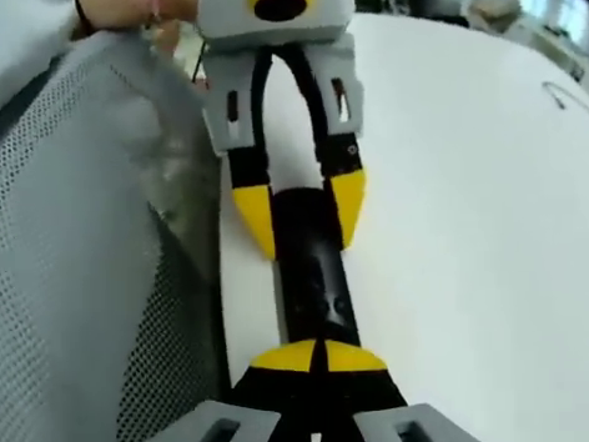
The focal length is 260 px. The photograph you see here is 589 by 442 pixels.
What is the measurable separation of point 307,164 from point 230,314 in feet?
0.425

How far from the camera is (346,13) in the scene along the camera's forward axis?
91mm

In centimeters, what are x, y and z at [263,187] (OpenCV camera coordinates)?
(-1.6, -1.7, 13.9)

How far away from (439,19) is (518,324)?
2.225 metres

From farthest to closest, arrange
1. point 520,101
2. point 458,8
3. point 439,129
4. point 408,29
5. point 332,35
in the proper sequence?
point 458,8
point 408,29
point 520,101
point 439,129
point 332,35

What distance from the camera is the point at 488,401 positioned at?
0.324 ft

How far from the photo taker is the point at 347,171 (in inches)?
5.48

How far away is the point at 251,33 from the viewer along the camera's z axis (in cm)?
10.0

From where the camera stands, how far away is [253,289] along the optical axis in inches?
6.16

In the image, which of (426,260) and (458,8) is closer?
(426,260)

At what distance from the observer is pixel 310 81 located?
0.135m

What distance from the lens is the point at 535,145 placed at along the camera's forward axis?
21.6 centimetres

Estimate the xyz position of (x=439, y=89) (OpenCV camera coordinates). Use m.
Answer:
(0.191, -0.176, 0.280)

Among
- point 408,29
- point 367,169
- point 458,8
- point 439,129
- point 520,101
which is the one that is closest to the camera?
point 367,169

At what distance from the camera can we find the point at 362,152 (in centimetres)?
21.5

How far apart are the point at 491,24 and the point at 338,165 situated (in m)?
2.228

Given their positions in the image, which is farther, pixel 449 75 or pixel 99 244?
pixel 449 75

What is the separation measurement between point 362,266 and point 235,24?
152 mm

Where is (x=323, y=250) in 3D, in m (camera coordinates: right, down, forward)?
(0.016, 0.017, 0.146)

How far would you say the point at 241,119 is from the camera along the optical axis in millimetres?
132

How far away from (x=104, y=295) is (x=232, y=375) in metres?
0.083

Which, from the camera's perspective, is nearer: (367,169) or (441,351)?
(441,351)

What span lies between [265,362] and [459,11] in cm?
250.0
